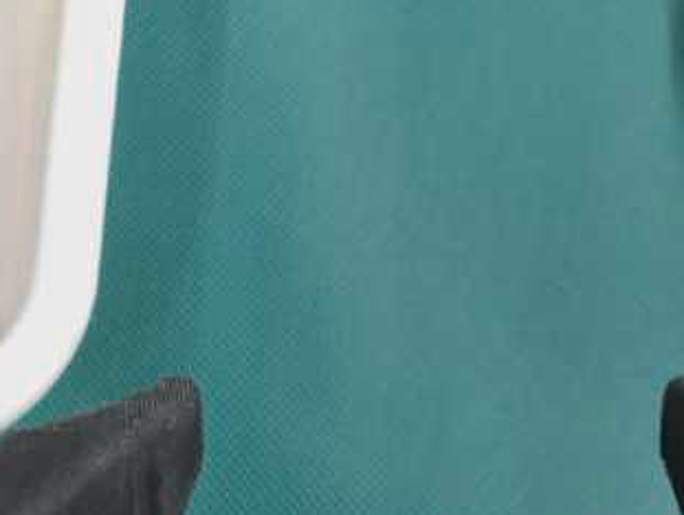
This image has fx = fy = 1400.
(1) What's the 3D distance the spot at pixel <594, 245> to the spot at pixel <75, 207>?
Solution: I'd say 10.1 cm.
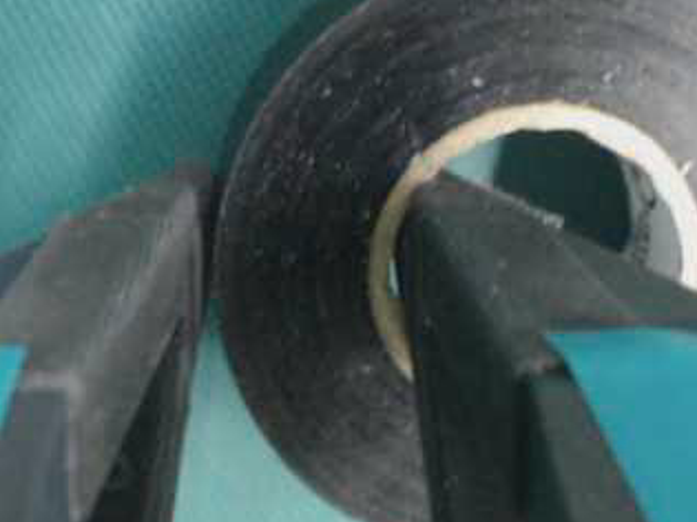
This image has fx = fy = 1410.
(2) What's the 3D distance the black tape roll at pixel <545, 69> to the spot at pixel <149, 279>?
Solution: I'd say 4.9 cm.
